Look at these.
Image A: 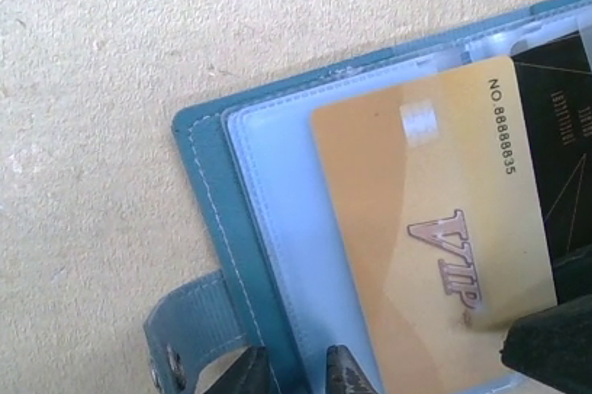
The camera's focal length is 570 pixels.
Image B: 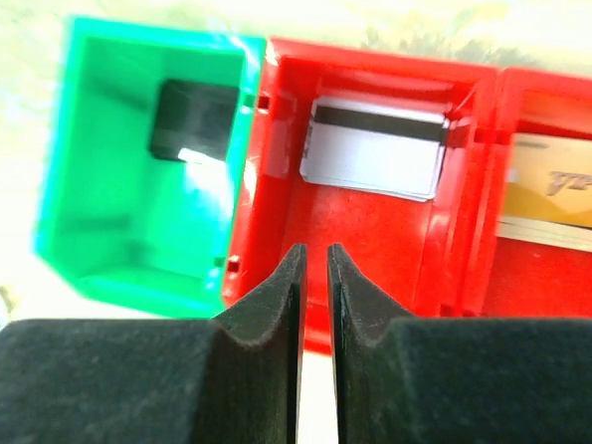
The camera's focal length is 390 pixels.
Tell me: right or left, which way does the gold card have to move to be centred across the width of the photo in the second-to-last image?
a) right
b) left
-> b)
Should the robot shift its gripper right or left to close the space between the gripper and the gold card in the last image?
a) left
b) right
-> b)
